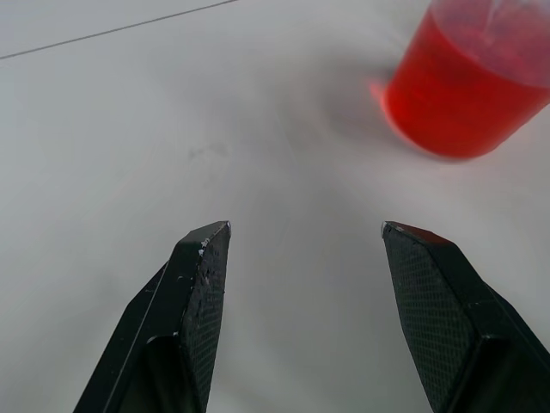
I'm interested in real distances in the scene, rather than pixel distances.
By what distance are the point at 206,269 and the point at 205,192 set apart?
0.10 metres

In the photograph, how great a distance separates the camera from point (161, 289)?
6.6 centimetres

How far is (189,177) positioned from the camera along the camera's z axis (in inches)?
7.02

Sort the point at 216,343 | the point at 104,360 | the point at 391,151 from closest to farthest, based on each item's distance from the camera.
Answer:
the point at 104,360 → the point at 216,343 → the point at 391,151

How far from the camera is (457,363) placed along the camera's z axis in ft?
0.20

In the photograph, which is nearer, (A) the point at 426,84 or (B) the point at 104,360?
(B) the point at 104,360

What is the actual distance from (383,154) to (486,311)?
0.17 m

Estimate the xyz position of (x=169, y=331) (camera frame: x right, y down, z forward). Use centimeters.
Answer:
(-1.8, 2.1, 5.9)

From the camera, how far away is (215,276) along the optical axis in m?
0.08

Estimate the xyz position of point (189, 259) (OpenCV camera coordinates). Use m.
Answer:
(-0.018, 0.011, 0.072)

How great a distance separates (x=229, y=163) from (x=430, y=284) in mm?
135

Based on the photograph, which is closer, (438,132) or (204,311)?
(204,311)

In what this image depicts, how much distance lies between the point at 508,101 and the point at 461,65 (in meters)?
0.03

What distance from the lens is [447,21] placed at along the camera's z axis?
0.17 meters

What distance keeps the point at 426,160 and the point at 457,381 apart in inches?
7.07

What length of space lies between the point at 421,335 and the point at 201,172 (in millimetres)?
136

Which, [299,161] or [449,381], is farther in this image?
[299,161]

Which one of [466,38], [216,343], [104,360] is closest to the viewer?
[104,360]

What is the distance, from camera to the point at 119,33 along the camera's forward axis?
22.6 cm

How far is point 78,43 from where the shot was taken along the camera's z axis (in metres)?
0.22

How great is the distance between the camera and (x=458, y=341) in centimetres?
6.2

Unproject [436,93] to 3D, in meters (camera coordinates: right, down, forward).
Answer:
(0.089, -0.063, 0.185)

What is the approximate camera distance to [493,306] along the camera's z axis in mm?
61
